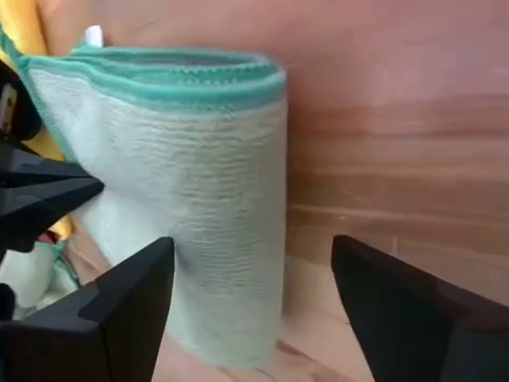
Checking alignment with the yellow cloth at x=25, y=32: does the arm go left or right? left
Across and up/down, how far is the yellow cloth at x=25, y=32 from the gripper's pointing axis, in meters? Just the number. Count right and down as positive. (-0.154, -0.077)
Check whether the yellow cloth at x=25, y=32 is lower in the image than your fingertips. no
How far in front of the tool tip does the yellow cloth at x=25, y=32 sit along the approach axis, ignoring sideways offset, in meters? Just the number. 0.173
